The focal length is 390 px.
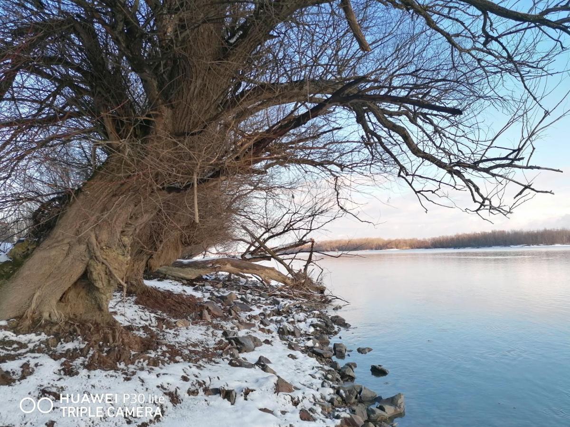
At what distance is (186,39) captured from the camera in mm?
4301

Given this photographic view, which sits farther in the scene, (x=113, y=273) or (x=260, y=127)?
(x=260, y=127)

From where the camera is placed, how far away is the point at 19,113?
435 centimetres

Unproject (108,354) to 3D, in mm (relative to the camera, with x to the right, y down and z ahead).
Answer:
(-1687, 1348, 3746)

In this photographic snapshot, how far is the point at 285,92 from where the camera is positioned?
478 cm

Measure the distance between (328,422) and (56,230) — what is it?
3.45 meters

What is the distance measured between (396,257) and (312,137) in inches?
1265

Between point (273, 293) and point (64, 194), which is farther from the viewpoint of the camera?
point (273, 293)

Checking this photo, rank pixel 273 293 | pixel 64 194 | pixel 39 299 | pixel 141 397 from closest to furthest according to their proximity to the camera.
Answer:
pixel 141 397, pixel 39 299, pixel 64 194, pixel 273 293

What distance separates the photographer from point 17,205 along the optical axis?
4.90 meters

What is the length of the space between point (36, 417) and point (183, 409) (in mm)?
1077

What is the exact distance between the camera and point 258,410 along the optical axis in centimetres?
347

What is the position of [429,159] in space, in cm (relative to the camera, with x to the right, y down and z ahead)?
(196, -73, 535)

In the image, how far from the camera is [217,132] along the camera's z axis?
15.3 ft

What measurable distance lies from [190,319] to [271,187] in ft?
8.46

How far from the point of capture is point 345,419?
3729 mm

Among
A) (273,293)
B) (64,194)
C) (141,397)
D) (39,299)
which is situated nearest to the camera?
(141,397)

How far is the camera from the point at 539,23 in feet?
13.4

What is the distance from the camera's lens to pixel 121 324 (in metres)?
4.45

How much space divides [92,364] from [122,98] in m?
2.95

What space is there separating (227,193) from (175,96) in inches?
66.3

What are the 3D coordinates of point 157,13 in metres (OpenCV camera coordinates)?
(-1.20, -1.89, 3.72)

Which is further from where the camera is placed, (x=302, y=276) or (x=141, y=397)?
(x=302, y=276)
